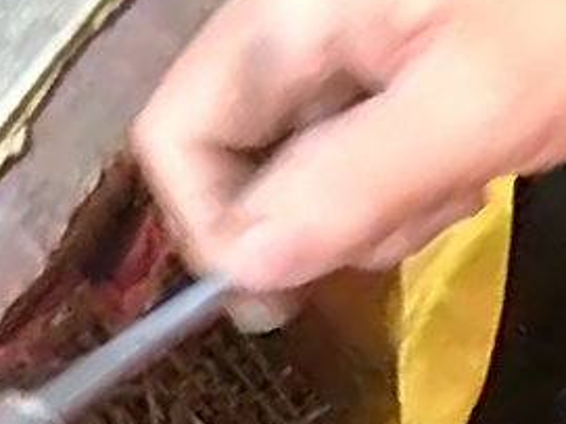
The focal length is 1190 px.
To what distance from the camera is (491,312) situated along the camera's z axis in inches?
16.16

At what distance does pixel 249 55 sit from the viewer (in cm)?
23.1

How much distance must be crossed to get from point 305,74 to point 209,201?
3.1 cm

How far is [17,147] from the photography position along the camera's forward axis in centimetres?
32.2

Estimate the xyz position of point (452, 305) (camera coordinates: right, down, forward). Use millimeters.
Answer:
(59, 33, 418)

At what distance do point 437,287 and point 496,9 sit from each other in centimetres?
21.5

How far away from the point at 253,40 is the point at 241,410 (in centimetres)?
40.8

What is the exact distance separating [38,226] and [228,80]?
0.350ft

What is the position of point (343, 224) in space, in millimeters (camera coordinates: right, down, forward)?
(11, 2, 223)

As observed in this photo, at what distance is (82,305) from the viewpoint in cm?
34.1

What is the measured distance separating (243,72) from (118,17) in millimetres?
113

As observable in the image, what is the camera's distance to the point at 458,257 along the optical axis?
42.7cm

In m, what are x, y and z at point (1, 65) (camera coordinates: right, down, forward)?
(-0.078, -0.041, 0.331)

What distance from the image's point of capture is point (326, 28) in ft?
0.749

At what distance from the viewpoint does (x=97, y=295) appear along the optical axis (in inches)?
13.54

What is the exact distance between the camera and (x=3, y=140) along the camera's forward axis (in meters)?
0.322

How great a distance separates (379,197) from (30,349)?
136 mm

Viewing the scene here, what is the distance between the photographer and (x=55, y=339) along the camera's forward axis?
1.064 feet
